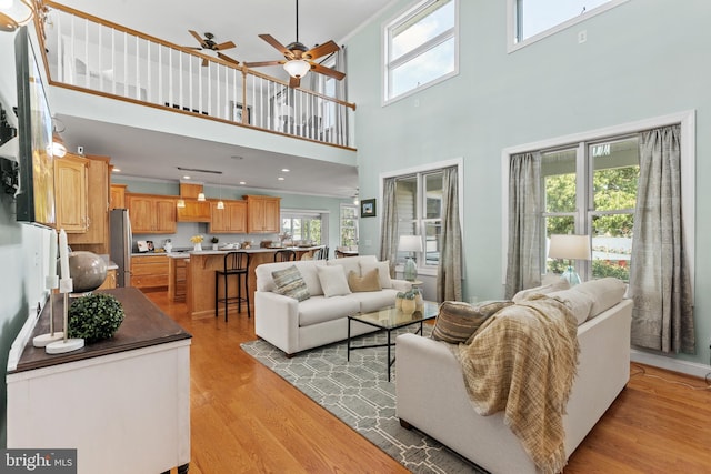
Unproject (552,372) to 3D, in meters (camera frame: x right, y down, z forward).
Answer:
(0.91, 0.63, 1.52)

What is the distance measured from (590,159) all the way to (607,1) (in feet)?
5.44

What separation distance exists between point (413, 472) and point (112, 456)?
1.46 meters

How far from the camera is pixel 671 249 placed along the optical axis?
3088mm

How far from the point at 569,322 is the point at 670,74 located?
3.03m

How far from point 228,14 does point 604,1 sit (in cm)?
574

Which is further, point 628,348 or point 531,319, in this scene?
point 628,348

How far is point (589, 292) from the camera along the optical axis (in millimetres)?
2238

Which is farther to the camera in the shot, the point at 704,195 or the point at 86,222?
the point at 86,222

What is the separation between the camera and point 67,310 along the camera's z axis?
4.49 feet

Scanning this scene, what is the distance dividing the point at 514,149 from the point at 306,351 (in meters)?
3.57

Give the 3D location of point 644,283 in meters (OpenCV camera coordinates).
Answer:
(2.85, 0.46, 3.24)

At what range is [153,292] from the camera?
300 inches

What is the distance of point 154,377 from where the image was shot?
150 cm

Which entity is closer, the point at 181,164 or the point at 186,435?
the point at 186,435

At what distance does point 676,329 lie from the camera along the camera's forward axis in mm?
3064

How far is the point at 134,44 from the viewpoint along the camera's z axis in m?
6.57

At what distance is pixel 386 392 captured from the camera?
267 cm

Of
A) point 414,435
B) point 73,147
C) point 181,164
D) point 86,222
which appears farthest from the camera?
point 181,164

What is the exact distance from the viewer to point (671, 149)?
3121mm

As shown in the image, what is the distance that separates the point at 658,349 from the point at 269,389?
3.66 metres

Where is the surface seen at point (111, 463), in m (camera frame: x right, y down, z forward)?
(-1.03, 0.96, 1.39)

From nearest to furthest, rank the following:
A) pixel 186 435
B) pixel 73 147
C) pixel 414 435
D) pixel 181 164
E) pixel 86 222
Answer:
1. pixel 186 435
2. pixel 414 435
3. pixel 86 222
4. pixel 73 147
5. pixel 181 164
